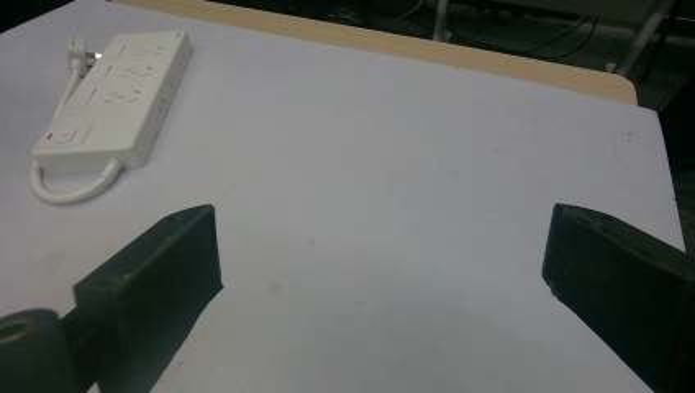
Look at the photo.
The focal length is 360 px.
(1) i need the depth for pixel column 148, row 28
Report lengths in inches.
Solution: 20.6 in.
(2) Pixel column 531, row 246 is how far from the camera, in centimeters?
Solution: 25.1 cm.
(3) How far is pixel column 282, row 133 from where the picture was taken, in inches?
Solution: 13.6 in.
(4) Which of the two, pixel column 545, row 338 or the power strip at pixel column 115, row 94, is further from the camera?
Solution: The power strip at pixel column 115, row 94.
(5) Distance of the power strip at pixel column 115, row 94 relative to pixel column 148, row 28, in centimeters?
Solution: 22.4 cm.
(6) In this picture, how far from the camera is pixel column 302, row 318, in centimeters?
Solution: 22.3 cm.
